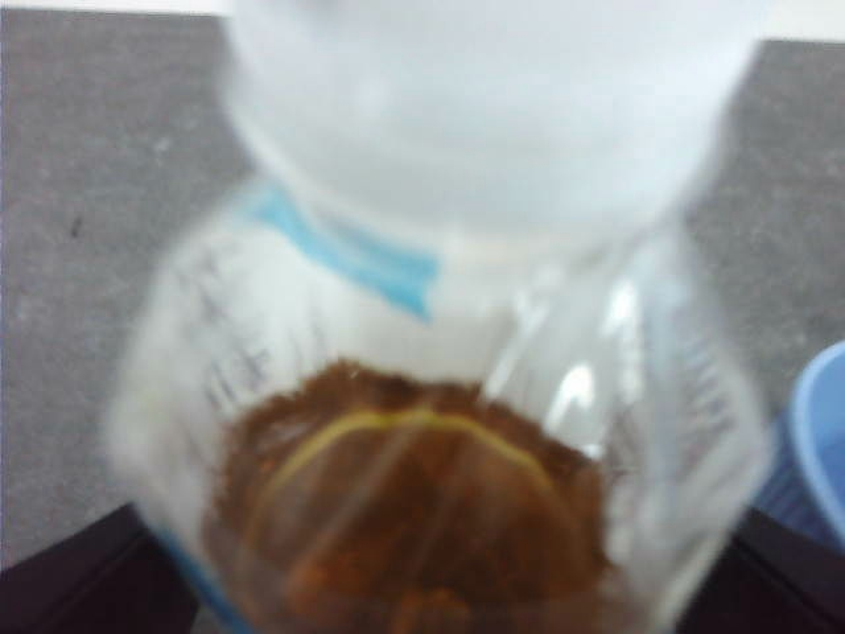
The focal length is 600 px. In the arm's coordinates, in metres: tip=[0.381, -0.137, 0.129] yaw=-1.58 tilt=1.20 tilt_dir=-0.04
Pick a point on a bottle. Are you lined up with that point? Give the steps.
Bottle: at (388, 474)
Spot straight below the gripper: (430, 514)
Offset right in the image ≈ -0.010 m
Offset up in the image ≈ 0.020 m
Image right, in the arm's axes = (cos(yaw), sin(yaw)) = (cos(-1.58), sin(-1.58)) = (-0.009, -1.000)
Image up, in the arm's axes = (-sin(yaw), cos(yaw)) = (1.000, -0.009)
Move = offset right · image right + offset up · image up = -0.010 · (-0.009, -1.000) + 0.020 · (1.000, -0.009) = (0.020, 0.010) m
Goal = tip + move = (0.381, -0.137) + (0.020, 0.010) = (0.401, -0.127) m
Length of the move = √(0.020² + 0.010²) = 0.022 m
Lined up (within 0.02 m)? 0.022 ≥ 0.02, so no
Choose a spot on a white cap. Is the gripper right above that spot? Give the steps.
White cap: at (552, 118)
Spot straight below the gripper: (430, 514)
Offset right in the image ≈ 0.096 m
Offset up in the image ≈ 0.362 m
Image right, in the arm's axes = (cos(yaw), sin(yaw)) = (cos(-1.58), sin(-1.58)) = (-0.009, -1.000)
Image up, in the arm's axes = (-sin(yaw), cos(yaw)) = (1.000, -0.009)
Move = offset right · image right + offset up · image up = 0.096 · (-0.009, -1.000) + 0.362 · (1.000, -0.009) = (0.361, -0.099) m
Goal = tip + move = (0.381, -0.137) + (0.361, -0.099) = (0.742, -0.236) m
Length of the move = √(0.361² + (-0.099)²) = 0.374 m
Lined up (within 0.02 m)? 0.374 ≥ 0.02, so no
